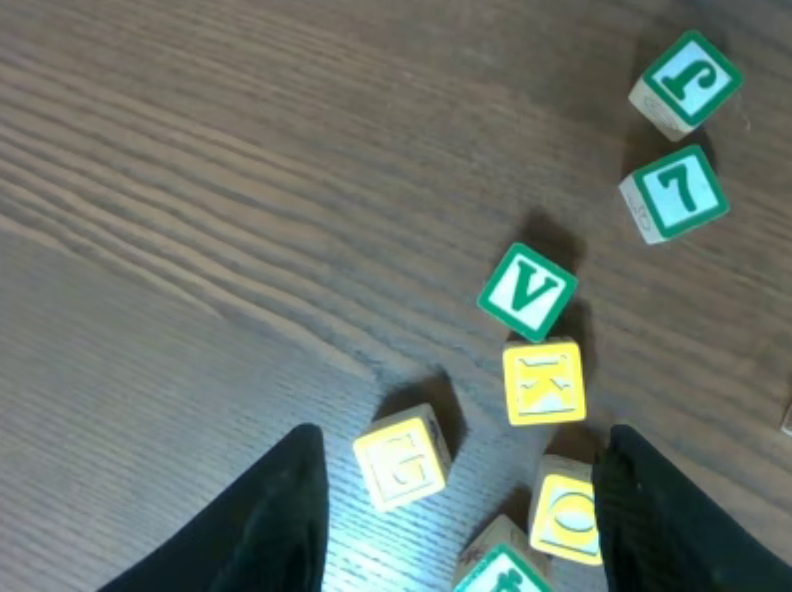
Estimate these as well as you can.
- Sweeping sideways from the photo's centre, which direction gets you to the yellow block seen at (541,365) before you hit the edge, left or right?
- right
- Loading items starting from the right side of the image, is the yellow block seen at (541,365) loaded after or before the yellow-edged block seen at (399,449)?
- before
